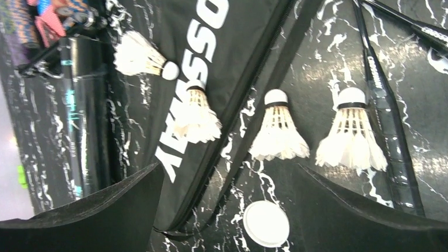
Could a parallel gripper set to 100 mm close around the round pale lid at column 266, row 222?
yes
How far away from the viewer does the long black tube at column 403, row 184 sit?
24.1 cm
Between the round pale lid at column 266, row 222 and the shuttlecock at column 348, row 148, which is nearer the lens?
the shuttlecock
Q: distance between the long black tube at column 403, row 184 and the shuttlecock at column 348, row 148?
6.6 cm
